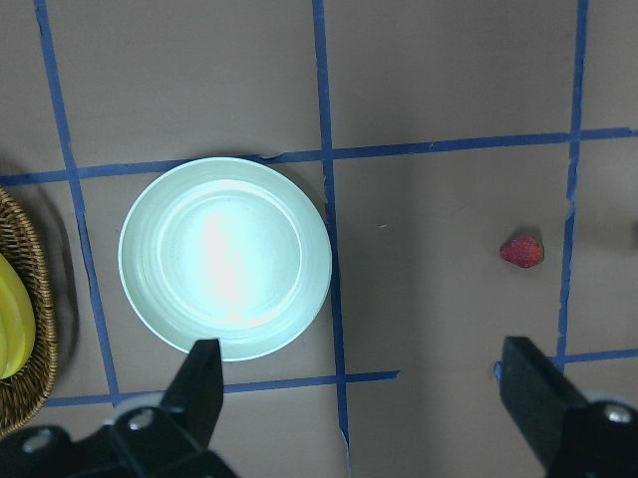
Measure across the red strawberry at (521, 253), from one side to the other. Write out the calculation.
Actual size: about 3.1 cm
Edges: (521, 235), (521, 267)
Apparent size = 267 - 235 = 32 px
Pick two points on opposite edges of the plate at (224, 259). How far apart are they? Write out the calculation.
Actual size: about 19.8 cm
Edges: (120, 234), (329, 281)
Apparent size = sqrt((329 - 120)^2 + (281 - 234)^2) = 214 px
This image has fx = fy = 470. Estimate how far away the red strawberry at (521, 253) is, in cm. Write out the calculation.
Distance = focal length * actual size / apparent size = 470 * 3.1 / 32 = 45.5 cm
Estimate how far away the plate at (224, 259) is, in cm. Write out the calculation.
Distance = focal length * actual size / apparent size = 470 * 19.8 / 214 = 43.5 cm
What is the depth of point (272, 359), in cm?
48.8
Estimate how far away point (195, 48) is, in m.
0.411
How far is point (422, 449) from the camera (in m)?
0.523
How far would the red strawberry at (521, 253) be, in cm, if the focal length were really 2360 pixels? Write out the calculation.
Distance = focal length * actual size / apparent size = 2360 * 3.1 / 32 = 228.6 cm
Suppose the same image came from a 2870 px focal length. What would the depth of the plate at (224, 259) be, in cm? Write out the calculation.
Distance = focal length * actual size / apparent size = 2870 * 19.8 / 214 = 265.5 cm
